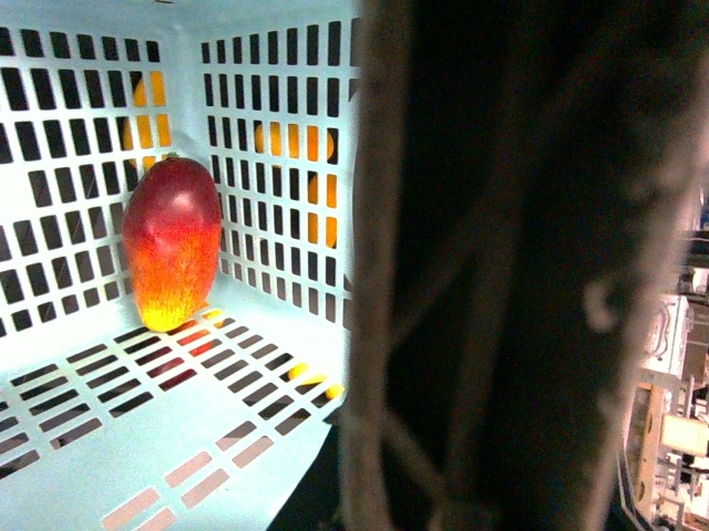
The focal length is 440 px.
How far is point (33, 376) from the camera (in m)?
0.27
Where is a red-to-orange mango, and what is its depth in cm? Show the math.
Position in the image: (172, 245)
Opposite edges: (171, 157), (171, 330)
Apparent size = 330 - 157 = 173 px
Real size ≈ 11.5 cm
Depth = focal length · real size / apparent size = 440 · 11.5 / 173 = 29.2 cm
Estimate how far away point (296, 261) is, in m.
0.29
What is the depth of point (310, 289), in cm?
29.3
